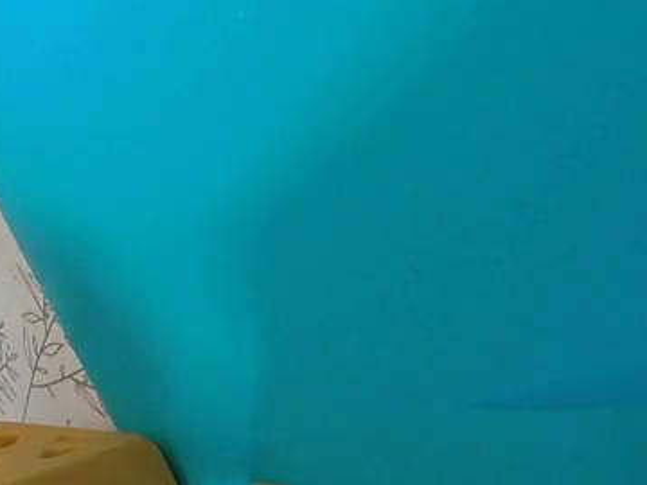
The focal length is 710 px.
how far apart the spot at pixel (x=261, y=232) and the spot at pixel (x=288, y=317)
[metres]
0.010
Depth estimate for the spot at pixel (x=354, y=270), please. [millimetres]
69
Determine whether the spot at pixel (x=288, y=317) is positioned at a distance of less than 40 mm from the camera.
no
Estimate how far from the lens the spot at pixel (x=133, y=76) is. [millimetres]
82
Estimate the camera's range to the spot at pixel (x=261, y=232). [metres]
0.076
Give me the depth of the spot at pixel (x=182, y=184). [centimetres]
8.2
